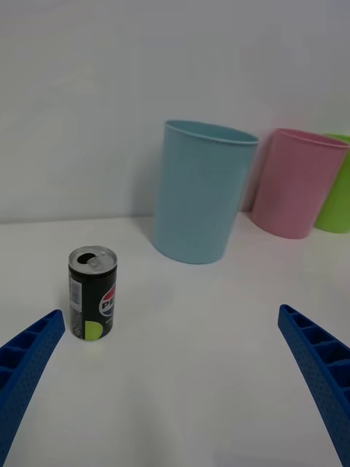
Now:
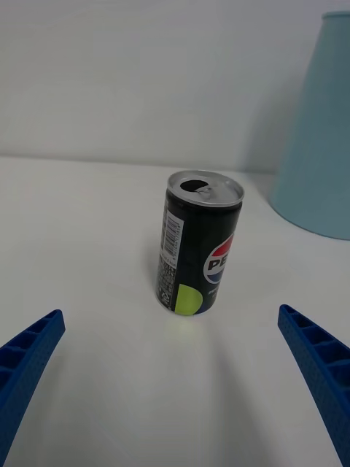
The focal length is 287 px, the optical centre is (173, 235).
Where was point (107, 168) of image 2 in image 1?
[13, 228]
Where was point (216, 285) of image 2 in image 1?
[110, 316]
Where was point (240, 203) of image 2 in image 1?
[115, 266]
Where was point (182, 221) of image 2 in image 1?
[80, 283]
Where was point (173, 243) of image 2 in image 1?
[77, 297]
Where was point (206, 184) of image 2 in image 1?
[94, 255]
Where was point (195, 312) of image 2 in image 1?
[100, 336]
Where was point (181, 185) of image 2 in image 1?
[78, 259]
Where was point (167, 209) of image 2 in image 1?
[70, 277]
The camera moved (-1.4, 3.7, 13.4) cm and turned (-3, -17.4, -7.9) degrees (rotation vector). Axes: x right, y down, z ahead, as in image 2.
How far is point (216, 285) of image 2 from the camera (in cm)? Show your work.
In image 1: (110, 316)
Lens distortion: small
Corrected for the turn = (110, 316) rotated by (3, 17.4, 7.9) degrees = (189, 295)
Parallax in x = 189 - 216 = -27 px
Pixels from centre = 189 - 173 = 16 px
Depth = (focal length * move right - pixels from centre * move ahead) / parallax = (287 * (-1.4) - 16 * 13.4) / (-27) = (-401.8 - 214.4) / (-27) = -616.2 / (-27) = 22.8 cm
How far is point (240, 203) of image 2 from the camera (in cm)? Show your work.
In image 1: (115, 266)
Lens distortion: small
Corrected for the turn = (115, 266) rotated by (3, 17.4, 7.9) degrees = (200, 248)
Parallax in y = 248 - 203 = 45 px
Pixels from centre = 248 - 235 = 13 px
Depth = (focal length * move down - pixels from centre * move ahead) / parallax = (287 * 3.7 - 13 * 13.4) / 45 = (1061.9 - 174.2) / 45 = 887.7 / 45 = 19.7 cm
